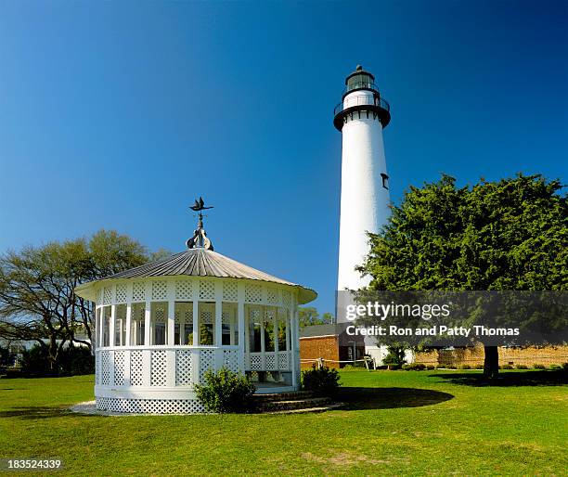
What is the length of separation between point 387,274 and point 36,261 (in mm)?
30440

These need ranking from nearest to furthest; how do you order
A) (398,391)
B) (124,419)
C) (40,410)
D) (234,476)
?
(234,476), (124,419), (40,410), (398,391)

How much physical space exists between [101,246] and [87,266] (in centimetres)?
206

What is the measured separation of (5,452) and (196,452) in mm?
3300

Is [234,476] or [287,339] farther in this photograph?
[287,339]

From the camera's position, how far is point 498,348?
1130 inches

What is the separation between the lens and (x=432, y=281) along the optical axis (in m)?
18.9

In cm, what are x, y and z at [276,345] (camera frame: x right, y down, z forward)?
(-27, 371, 1600)

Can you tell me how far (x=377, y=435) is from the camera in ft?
30.5

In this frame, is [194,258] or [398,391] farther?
[398,391]

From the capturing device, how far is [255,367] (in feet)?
52.0

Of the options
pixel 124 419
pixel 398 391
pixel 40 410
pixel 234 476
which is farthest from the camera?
pixel 398 391

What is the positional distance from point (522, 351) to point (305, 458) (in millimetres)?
25771

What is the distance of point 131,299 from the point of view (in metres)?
13.2

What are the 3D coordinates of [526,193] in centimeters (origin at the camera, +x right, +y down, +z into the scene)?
(1069, -198, 2039)

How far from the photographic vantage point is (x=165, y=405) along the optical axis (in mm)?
12227

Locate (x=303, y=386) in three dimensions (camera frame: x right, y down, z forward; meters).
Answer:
(0.62, 4.82, 15.06)

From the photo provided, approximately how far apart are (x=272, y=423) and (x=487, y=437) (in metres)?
4.55

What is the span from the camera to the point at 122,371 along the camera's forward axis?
42.0 ft

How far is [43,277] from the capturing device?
38250 millimetres

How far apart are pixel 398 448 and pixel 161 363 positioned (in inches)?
268

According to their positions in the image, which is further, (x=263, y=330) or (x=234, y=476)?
(x=263, y=330)

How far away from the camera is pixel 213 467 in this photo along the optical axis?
23.1 feet
